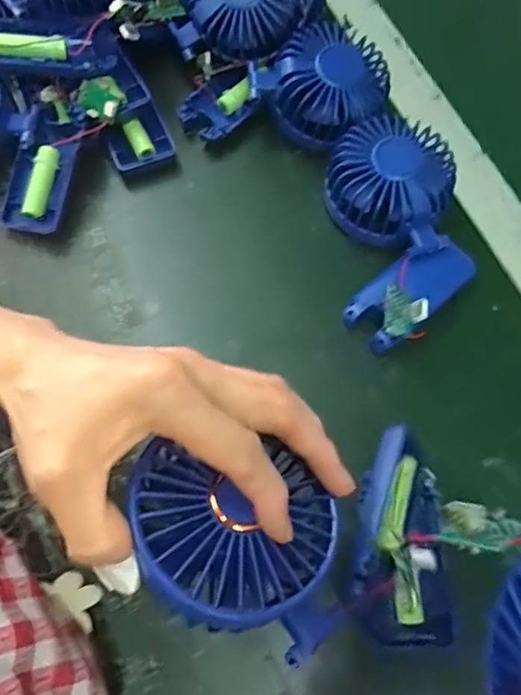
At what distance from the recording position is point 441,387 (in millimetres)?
364

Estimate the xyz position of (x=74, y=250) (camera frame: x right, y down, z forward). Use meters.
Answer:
(-0.131, -0.068, 0.392)

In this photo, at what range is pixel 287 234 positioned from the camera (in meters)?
0.41

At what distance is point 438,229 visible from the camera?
1.233ft

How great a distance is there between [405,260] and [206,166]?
0.17m

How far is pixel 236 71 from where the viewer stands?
1.401ft

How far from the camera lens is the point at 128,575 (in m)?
0.21

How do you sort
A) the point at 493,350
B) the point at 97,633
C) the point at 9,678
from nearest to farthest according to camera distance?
the point at 9,678, the point at 97,633, the point at 493,350

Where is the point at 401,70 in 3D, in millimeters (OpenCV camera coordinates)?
(112, -220, 443)

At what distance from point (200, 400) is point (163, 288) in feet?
0.62

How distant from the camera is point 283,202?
1.363ft

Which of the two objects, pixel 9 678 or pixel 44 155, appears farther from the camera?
pixel 44 155

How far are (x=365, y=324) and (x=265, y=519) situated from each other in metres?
0.18

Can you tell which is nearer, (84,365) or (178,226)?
(84,365)

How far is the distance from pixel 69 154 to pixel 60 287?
92mm

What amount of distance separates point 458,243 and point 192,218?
7.36 inches

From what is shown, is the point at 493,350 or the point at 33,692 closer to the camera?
the point at 33,692

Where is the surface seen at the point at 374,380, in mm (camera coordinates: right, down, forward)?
(74, 22, 363)

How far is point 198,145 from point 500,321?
258 mm

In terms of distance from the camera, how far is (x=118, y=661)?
0.990 feet

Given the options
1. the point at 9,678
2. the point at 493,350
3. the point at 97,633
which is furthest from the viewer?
the point at 493,350

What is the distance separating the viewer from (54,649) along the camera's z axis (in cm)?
21.9

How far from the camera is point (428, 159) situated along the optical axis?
1.239 ft
